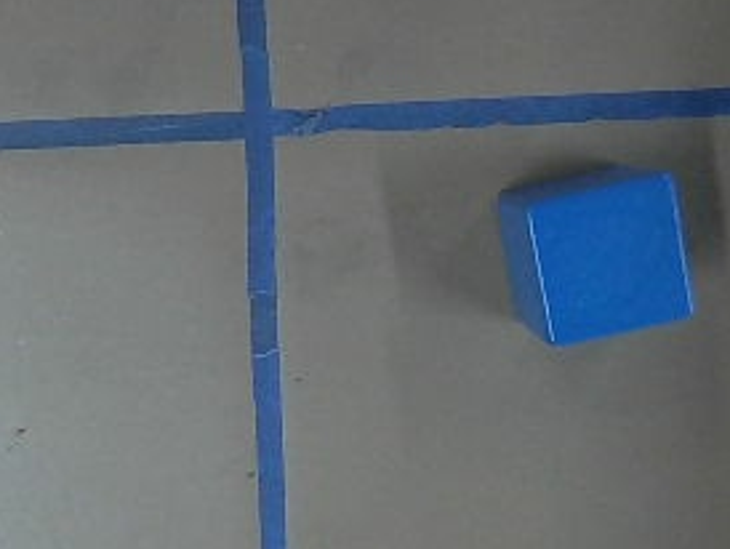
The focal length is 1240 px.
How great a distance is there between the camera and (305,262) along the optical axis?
0.458 m

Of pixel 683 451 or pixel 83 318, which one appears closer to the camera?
pixel 83 318

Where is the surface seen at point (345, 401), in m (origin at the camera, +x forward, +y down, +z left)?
(0.467, 0.048, 0.008)

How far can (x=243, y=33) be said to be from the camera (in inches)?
17.54

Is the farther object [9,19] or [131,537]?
[131,537]

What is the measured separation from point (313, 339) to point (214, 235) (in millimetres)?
53

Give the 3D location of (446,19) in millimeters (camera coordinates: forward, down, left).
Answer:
(452, -90, -28)

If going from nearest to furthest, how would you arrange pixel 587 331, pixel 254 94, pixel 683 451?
pixel 587 331
pixel 254 94
pixel 683 451

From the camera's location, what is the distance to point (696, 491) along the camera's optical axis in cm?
48.5

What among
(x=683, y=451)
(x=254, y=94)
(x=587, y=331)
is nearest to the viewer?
(x=587, y=331)

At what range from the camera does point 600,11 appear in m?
0.458

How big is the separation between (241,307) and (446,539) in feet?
0.395

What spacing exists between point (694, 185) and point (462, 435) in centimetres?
12.5

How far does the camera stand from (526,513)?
480mm

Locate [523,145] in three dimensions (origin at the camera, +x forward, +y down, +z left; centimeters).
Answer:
(46.1, -4.6, -5.7)

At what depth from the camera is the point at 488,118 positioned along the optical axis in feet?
1.504

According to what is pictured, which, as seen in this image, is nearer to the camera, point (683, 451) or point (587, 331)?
point (587, 331)

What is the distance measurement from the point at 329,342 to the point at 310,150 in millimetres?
71

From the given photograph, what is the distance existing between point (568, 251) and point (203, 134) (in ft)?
0.446

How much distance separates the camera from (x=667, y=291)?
420 mm

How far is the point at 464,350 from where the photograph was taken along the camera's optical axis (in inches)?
18.46

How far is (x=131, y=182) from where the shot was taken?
448mm
